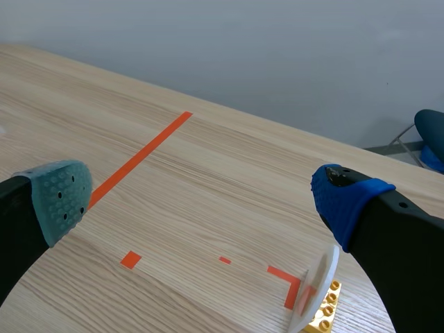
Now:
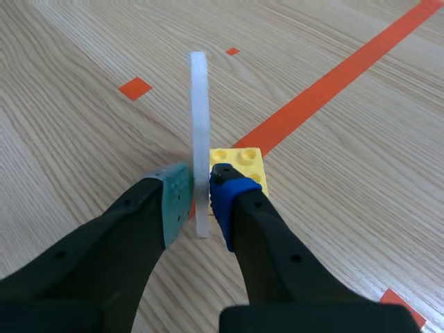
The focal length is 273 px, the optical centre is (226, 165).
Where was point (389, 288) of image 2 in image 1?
[131, 249]
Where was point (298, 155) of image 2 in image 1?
[102, 208]
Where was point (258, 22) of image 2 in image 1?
[90, 144]
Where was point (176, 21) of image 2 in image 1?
[42, 152]
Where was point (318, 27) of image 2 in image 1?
[123, 140]
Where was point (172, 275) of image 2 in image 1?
[41, 269]
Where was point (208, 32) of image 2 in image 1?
[61, 155]
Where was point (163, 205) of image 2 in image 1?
on the gripper
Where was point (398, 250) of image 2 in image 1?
[138, 235]
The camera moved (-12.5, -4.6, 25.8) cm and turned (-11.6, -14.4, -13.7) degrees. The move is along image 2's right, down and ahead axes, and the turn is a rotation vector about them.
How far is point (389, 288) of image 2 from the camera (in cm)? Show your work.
Match in image 1: (131, 249)
Lens distortion: small
Without the rotation = (131, 249) rotated by (11.6, 14.4, 13.7) degrees = (195, 174)
Shift in x = 195 - 389 = -194 px
Pixels from centre = 195 - 226 = -31 px
Depth = (focal length * move right - pixels from centre * move ahead) / shift = (273 * (-12.5) - (-31) * 25.8) / (-194) = (-3412.5 - (-799.8)) / (-194) = -2612.7 / (-194) = 13.5 cm
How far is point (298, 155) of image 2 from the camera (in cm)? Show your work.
Match in image 1: (102, 208)
Lens distortion: small
Without the rotation = (102, 208) rotated by (11.6, 14.4, 13.7) degrees = (178, 131)
Shift in x = 178 - 298 = -120 px
Pixels from centre = 178 - 226 = -48 px
Depth = (focal length * move right - pixels from centre * move ahead) / shift = (273 * (-12.5) - (-48) * 25.8) / (-120) = (-3412.5 - (-1238.4)) / (-120) = -2174.1 / (-120) = 18.1 cm
